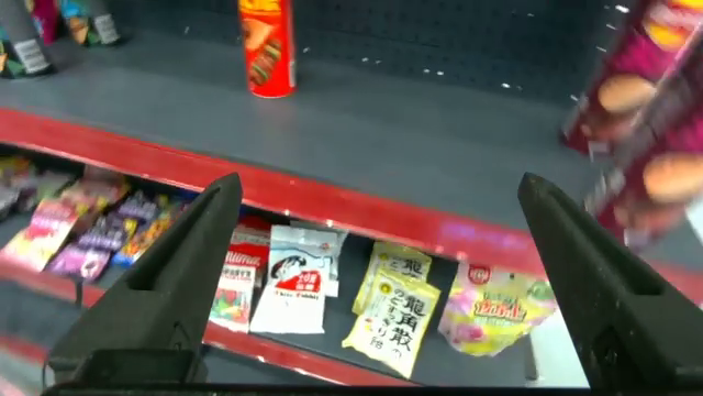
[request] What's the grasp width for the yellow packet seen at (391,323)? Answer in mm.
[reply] 119 mm
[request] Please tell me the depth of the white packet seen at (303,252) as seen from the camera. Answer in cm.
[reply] 75.3 cm
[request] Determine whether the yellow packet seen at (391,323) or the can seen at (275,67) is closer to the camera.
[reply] The can
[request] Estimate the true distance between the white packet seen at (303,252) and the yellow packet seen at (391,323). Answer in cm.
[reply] 22.6 cm
